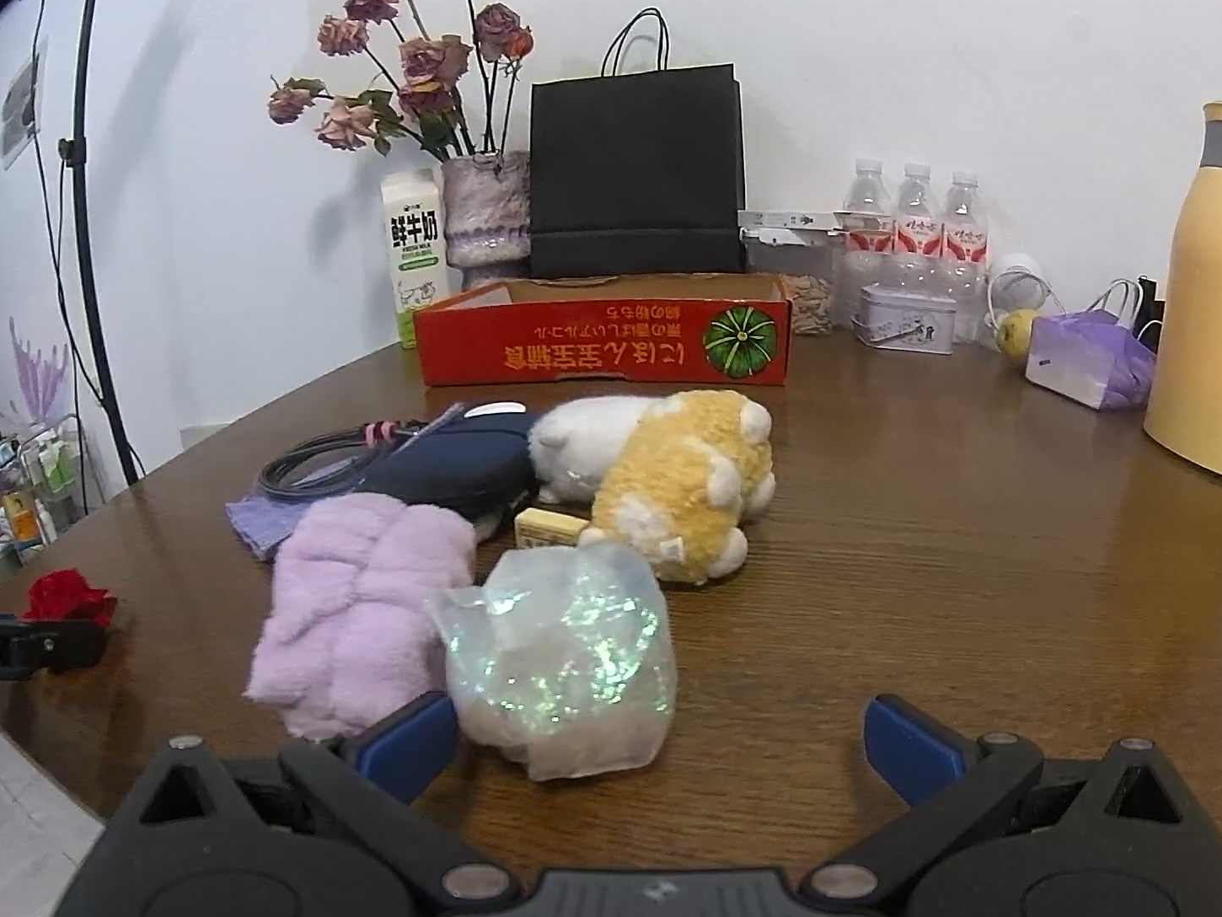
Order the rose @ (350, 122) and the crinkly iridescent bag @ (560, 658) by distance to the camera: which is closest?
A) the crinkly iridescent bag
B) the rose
A
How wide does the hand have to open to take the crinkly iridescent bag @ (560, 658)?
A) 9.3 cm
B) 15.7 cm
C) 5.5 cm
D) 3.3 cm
C
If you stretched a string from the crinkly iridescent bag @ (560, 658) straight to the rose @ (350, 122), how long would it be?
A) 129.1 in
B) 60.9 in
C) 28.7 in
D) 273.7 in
C
